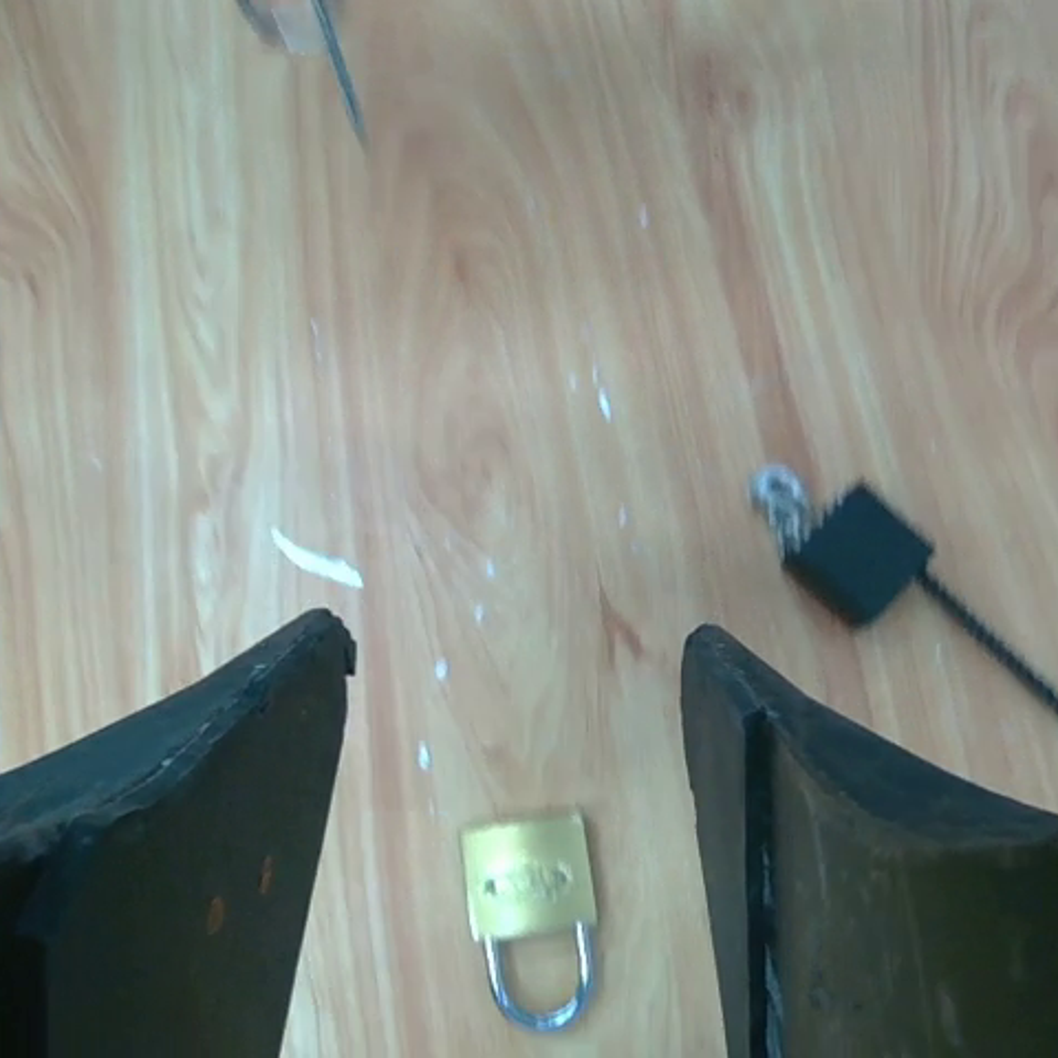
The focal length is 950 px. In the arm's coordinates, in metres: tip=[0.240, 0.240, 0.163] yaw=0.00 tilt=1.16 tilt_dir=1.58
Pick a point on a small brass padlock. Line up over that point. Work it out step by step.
Small brass padlock: at (521, 854)
Going straight down, the gripper lands at: (544, 715)
Gap right in the image ≈ -0.007 m
Gap up in the image ≈ -0.040 m
Image right, in the arm's axes = (cos(yaw), sin(yaw)) = (cos(0.00), sin(0.00)) = (1.000, 0.000)
Image up, in the arm's axes = (-sin(yaw), cos(yaw)) = (0.000, 1.000)
Move = gap right × image right + gap up × image up = -0.007 × (1.000, 0.000) + (-0.040) × (0.000, 1.000) = (-0.007, -0.040) m
Goal = tip + move = (0.240, 0.240) + (-0.007, -0.040) = (0.233, 0.200) m
Length of the move = √((-0.007)² + (-0.040)²) = 0.041 m
Lined up to begin with (within 0.02 m)? 0.041 ≥ 0.02, so no
